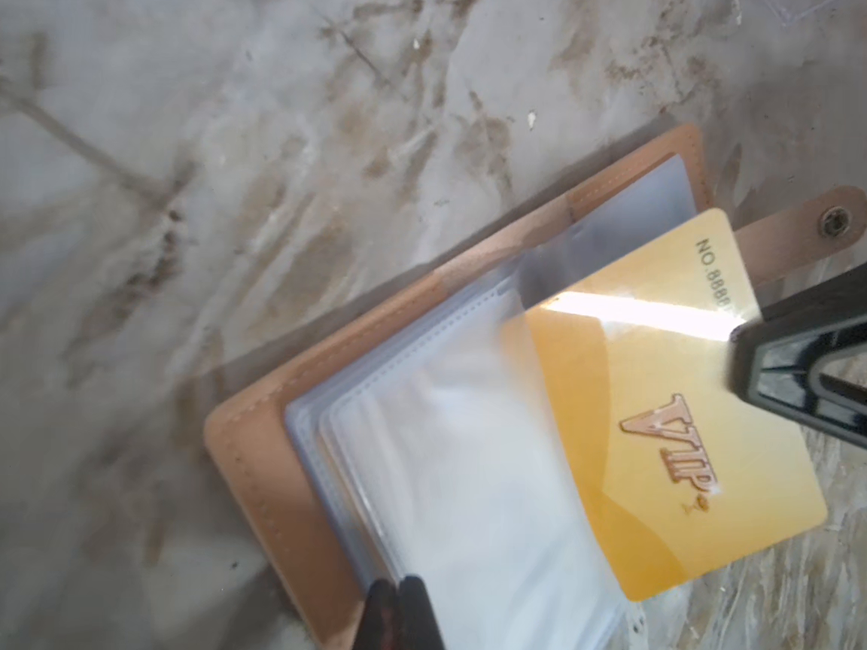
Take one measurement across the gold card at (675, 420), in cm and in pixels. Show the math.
Physical size: about 8.0 cm
Edge pixels: (620, 259), (724, 563)
Size in pixels = sqrt((724 - 620)^2 + (563 - 259)^2) = 321 px
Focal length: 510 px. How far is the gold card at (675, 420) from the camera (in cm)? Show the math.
Depth = focal length * physical size / size in pixels = 510 * 8.0 / 321 = 12.7 cm
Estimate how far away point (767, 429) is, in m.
0.120
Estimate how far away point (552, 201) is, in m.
0.134
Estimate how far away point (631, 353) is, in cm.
11.8
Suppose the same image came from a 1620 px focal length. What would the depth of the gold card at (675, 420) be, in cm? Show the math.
Depth = focal length * physical size / size in pixels = 1620 * 8.0 / 321 = 40.4 cm
